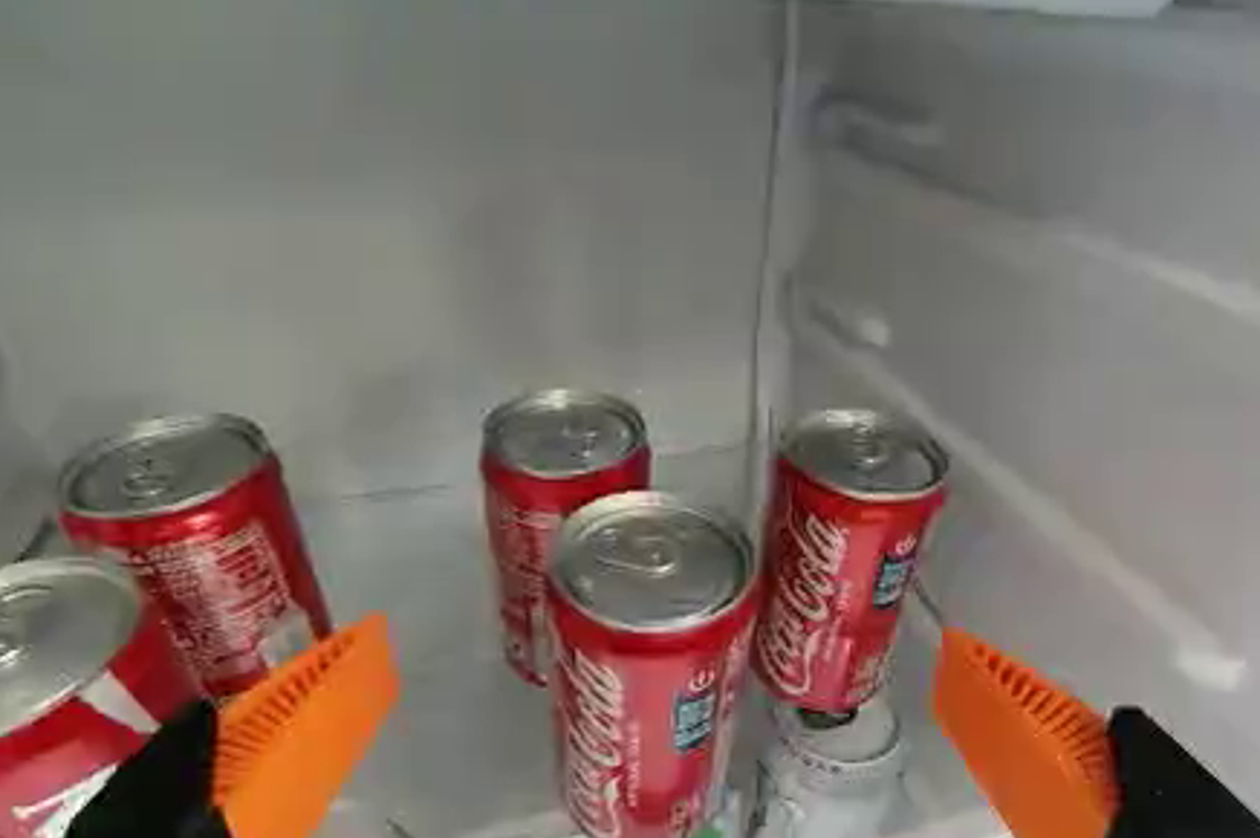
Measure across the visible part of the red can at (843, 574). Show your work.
Real span ≈ 11.3 cm
Edge pixels: (818, 710), (874, 412)
Apparent span = sqrt((874 - 818)^2 + (710 - 412)^2) = 303 px
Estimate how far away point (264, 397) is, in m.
0.366
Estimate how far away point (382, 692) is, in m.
0.175
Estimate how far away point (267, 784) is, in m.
0.124
